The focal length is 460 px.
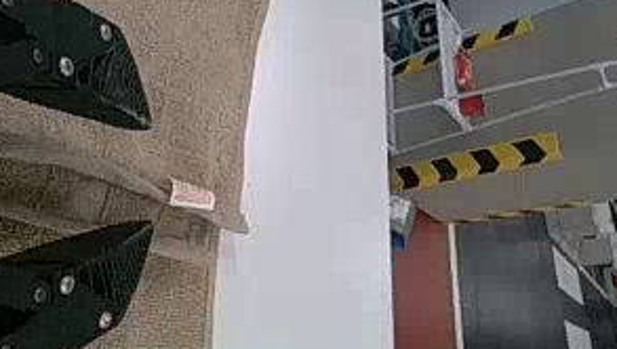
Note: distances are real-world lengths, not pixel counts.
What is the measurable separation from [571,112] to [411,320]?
1.27m

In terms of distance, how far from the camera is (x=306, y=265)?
34.7 centimetres

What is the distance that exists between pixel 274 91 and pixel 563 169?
6.675ft

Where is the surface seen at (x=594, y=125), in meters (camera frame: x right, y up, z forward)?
(1.139, 0.197, 1.801)

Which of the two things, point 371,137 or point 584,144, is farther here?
point 584,144

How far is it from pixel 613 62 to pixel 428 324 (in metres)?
1.62

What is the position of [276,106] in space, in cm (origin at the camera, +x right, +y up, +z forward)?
(-2.5, 5.4, 36.0)

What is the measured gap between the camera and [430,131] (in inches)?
87.34

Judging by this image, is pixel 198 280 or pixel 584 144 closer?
pixel 198 280

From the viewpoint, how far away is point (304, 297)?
33.7 cm

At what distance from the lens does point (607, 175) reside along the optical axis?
2069mm

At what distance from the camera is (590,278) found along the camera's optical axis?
27.240 ft

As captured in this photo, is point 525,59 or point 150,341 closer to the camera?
point 150,341

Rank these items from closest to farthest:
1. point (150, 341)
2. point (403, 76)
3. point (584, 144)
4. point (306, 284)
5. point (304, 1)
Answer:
1. point (150, 341)
2. point (306, 284)
3. point (304, 1)
4. point (584, 144)
5. point (403, 76)

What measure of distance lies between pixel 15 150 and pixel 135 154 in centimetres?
5.7

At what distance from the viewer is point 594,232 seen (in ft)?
19.92

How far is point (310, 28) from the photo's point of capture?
16.80 inches

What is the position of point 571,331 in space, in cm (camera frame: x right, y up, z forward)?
(341.0, -203.4, 587.6)

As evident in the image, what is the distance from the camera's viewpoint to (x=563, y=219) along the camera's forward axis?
6017 mm

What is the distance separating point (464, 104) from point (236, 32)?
1.82 meters

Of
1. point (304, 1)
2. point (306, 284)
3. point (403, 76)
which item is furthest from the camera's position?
point (403, 76)

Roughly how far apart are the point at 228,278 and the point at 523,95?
2.03m

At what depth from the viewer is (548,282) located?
5.33 m
